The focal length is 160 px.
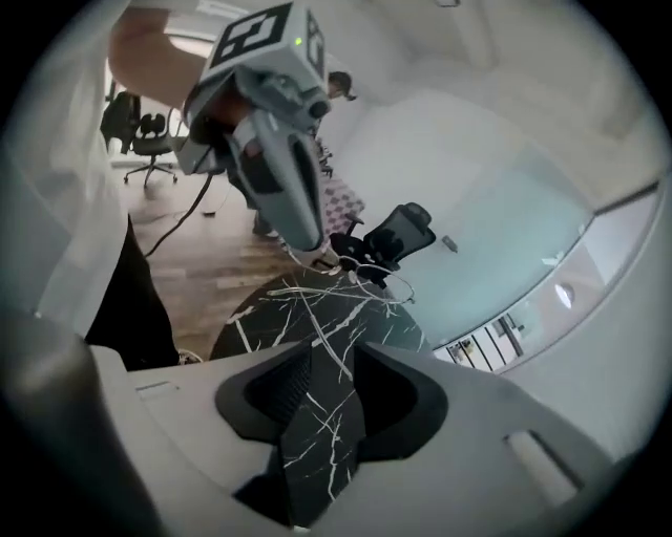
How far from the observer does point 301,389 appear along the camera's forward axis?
0.085 m

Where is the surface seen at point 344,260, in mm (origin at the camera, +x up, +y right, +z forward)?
(33, 83, 1318)

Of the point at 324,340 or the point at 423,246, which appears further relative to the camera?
the point at 423,246

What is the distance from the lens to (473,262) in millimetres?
1218

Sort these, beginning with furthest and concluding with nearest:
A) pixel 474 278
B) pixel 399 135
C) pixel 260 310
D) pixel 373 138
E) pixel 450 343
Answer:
pixel 373 138 > pixel 399 135 > pixel 450 343 > pixel 474 278 > pixel 260 310

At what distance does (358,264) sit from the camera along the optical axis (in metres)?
1.274

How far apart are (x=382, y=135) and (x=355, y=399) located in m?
2.659

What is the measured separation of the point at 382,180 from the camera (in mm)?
1855

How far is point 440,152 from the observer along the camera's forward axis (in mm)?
1317

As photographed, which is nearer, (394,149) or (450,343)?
(450,343)

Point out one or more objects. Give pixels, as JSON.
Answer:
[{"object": "thin wire glasses", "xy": [370, 279]}]

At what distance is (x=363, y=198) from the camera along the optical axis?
207.1 cm

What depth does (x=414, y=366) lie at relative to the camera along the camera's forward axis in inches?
2.58

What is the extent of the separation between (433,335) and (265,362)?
78.07 inches

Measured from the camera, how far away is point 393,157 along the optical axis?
172.2 cm

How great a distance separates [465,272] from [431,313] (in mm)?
567

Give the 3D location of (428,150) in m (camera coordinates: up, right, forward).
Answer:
(1.297, 1.066, 1.402)

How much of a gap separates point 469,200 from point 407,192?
2.234 ft
